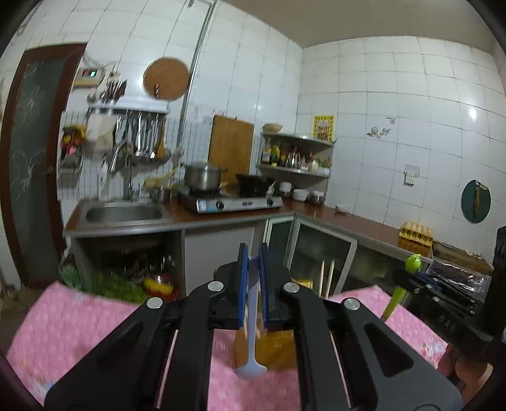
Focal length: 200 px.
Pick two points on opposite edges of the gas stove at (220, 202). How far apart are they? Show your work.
Real size: about 72.2 cm
Edge pixels: (178, 199), (278, 207)
Apparent size = sqrt((278 - 178)^2 + (207 - 199)^2) = 100 px
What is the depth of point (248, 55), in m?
1.506
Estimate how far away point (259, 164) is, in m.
1.891
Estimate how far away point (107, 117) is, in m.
0.870
